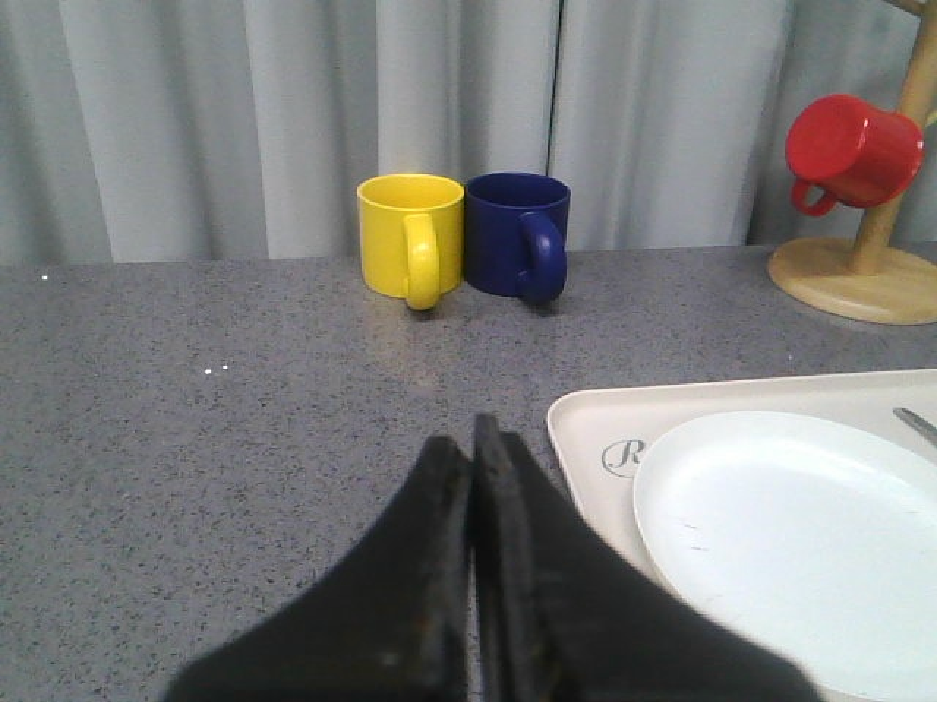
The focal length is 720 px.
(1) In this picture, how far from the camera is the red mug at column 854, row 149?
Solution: 20.0 inches, roughly.
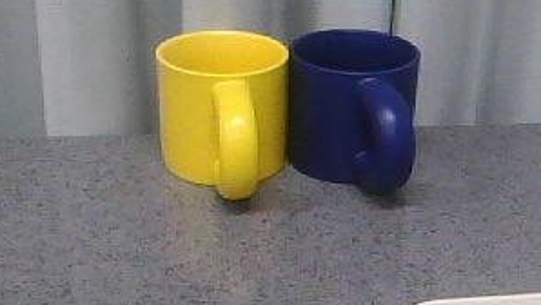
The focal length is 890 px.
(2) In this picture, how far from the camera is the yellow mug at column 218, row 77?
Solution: 22.1 inches, roughly.
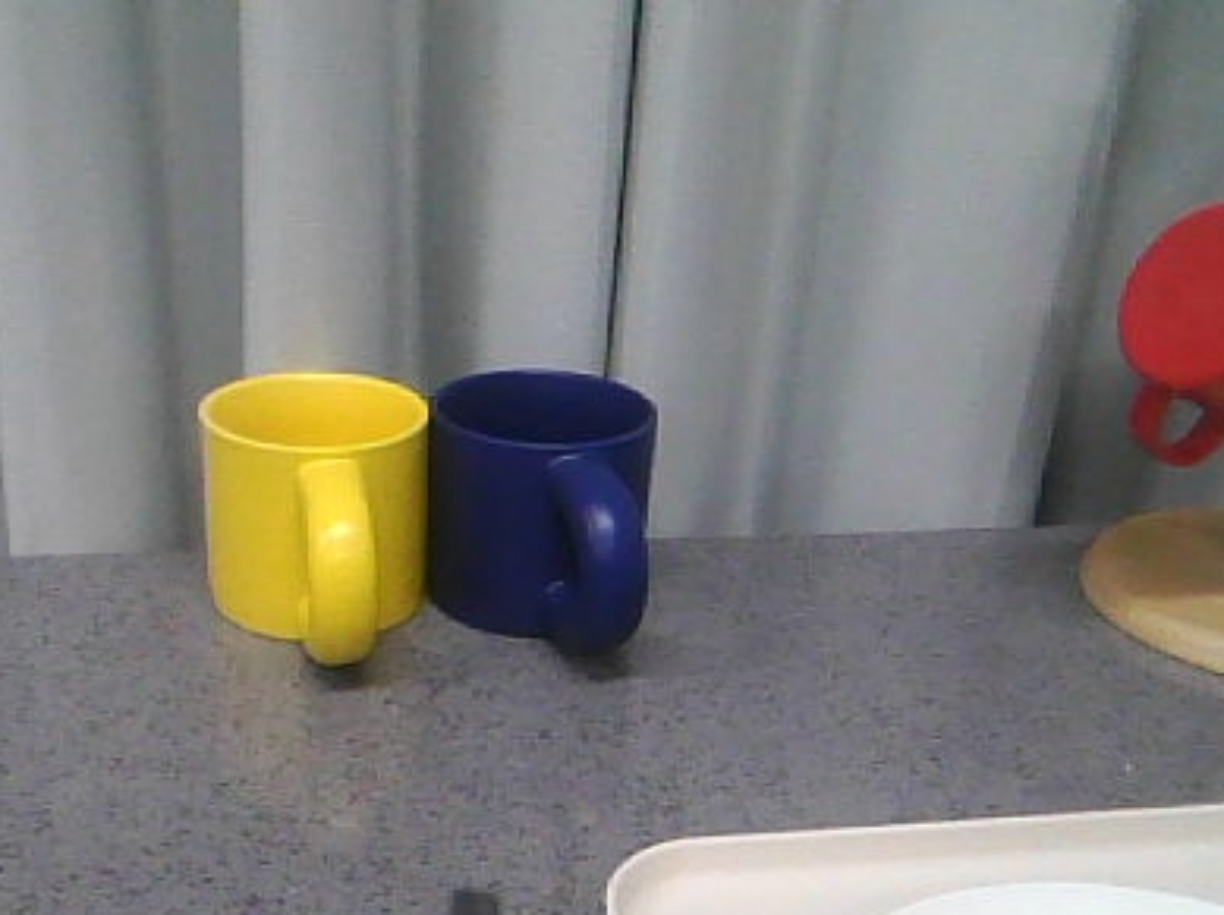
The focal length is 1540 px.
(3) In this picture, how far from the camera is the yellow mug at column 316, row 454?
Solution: 22.1 inches, roughly.
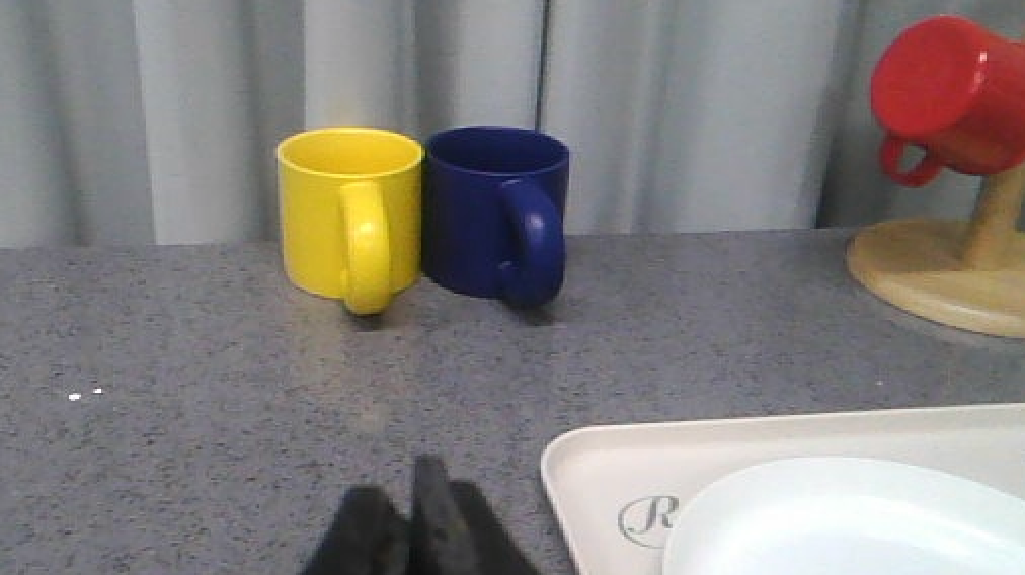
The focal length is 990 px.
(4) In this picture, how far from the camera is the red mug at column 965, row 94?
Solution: 19.9 inches, roughly.
